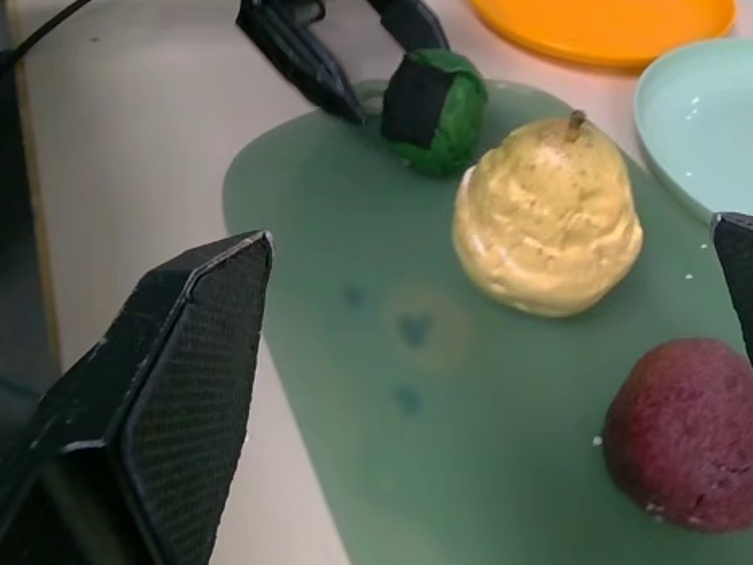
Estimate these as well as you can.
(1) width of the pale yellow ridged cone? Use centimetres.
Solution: 7.2
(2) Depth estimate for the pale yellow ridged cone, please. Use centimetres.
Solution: 22.8
